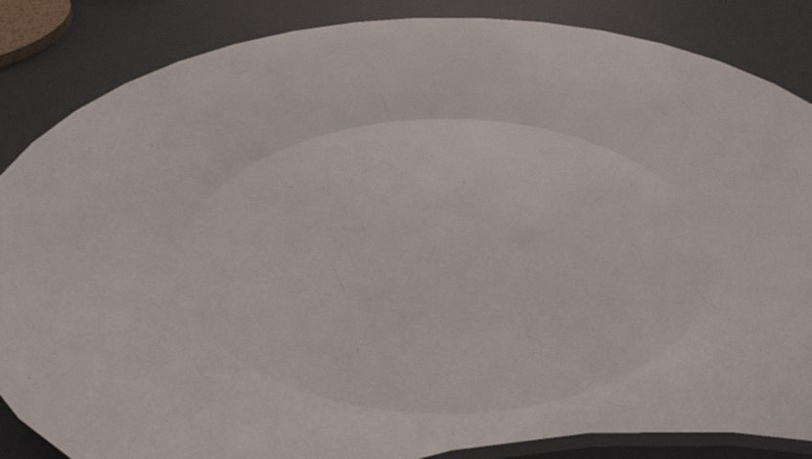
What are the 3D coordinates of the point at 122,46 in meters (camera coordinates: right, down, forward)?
(-0.095, -0.061, 0.418)

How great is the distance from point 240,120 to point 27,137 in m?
0.065

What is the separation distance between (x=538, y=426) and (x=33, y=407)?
0.319 feet

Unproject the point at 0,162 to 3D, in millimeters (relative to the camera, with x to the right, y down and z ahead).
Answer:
(-114, -19, 352)

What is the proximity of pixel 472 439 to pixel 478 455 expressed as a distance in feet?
0.188

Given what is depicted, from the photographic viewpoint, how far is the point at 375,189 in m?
0.328

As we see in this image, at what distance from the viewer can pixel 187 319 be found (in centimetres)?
27.9

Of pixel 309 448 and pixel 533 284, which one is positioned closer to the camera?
pixel 309 448

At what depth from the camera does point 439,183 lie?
33.0 cm

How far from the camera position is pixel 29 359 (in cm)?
25.4

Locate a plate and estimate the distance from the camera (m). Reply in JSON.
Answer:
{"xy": [411, 249], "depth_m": 0.304}

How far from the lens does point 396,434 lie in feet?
0.792

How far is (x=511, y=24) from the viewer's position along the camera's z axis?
0.391 m

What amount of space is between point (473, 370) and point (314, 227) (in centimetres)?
6.9

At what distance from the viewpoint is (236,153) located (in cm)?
34.2

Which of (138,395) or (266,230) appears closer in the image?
(138,395)

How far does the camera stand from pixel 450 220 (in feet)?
1.031

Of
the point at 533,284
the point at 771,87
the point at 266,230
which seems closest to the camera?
the point at 533,284
